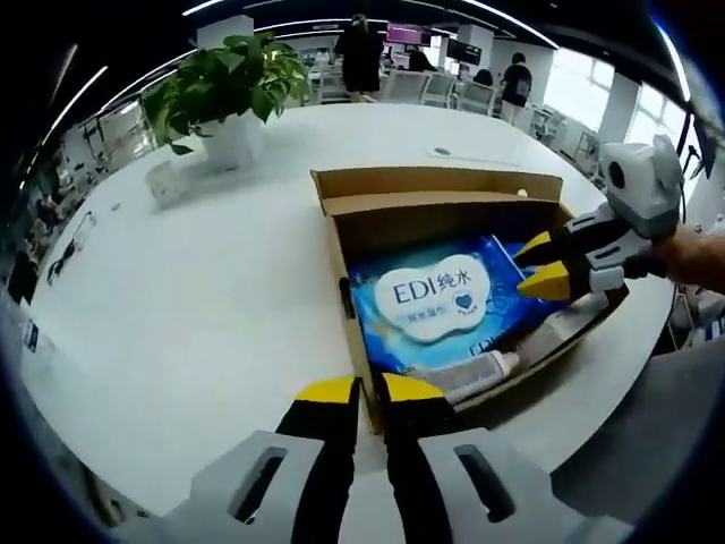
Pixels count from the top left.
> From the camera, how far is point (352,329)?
5.0 inches.
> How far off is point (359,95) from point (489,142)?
74.6 inches.
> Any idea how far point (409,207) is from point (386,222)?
0.9 inches.
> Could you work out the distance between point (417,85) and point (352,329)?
89.0 inches.
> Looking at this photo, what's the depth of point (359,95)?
74.8 inches.
